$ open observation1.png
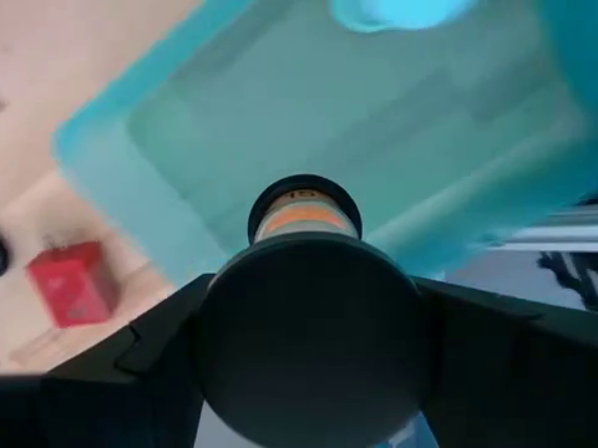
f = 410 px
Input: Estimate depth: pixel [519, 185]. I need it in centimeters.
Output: 28.1 cm
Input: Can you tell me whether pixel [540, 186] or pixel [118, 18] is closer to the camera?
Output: pixel [118, 18]
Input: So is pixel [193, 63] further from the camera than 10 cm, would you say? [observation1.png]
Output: yes
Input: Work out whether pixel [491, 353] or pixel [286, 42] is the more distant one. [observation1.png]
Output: pixel [286, 42]
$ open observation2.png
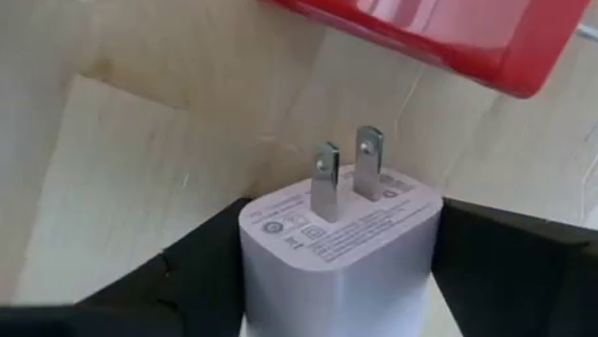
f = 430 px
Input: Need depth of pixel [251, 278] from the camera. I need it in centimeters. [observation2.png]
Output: 8.7 cm
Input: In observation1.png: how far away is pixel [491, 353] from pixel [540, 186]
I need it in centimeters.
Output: 25.3 cm
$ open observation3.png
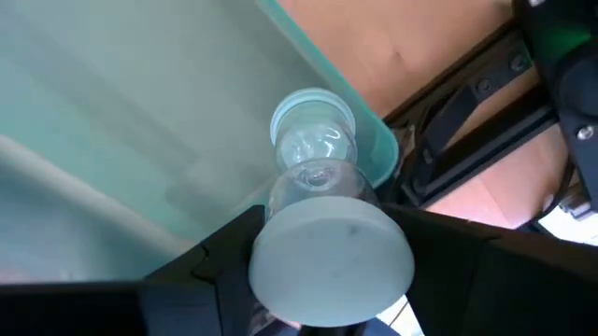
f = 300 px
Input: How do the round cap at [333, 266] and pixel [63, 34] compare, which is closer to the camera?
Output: the round cap at [333, 266]
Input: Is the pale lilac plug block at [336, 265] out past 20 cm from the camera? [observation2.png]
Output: no
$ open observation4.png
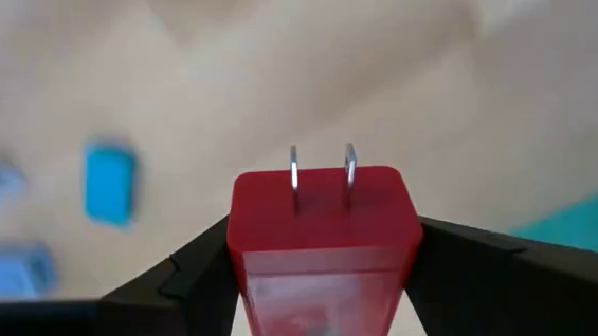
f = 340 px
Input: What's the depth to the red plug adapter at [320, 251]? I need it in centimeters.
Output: 7.7 cm
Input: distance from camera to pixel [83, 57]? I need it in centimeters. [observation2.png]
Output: 8.6 cm
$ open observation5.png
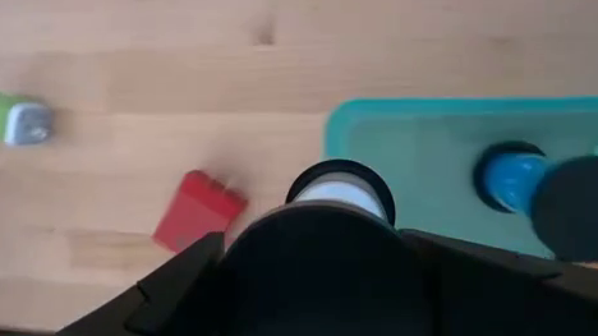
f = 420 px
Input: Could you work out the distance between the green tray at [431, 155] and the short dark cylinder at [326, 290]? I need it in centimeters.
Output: 21.9 cm
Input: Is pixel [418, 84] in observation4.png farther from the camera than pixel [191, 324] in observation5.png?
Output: yes
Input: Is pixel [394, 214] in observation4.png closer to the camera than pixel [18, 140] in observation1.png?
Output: yes
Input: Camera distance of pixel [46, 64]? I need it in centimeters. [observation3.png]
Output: 17.0 cm
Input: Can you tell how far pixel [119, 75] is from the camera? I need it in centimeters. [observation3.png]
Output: 17.7 cm
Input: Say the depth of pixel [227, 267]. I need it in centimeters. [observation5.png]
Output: 8.8 cm
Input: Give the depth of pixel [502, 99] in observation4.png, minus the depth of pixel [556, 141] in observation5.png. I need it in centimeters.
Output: -4.6 cm
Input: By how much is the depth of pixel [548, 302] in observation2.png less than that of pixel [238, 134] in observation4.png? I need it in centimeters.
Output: 19.4 cm
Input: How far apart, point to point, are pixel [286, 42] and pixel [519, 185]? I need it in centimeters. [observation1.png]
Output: 18.0 cm
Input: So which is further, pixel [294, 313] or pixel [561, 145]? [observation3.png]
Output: pixel [561, 145]
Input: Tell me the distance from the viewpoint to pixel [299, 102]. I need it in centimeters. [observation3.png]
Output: 14.9 cm
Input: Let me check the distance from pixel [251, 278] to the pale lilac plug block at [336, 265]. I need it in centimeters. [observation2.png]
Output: 2.0 cm
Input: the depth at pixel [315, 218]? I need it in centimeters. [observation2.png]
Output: 8.8 cm
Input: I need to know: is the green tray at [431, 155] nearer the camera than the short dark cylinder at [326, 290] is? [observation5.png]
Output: no
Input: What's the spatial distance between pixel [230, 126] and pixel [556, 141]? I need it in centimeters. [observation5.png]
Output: 21.6 cm
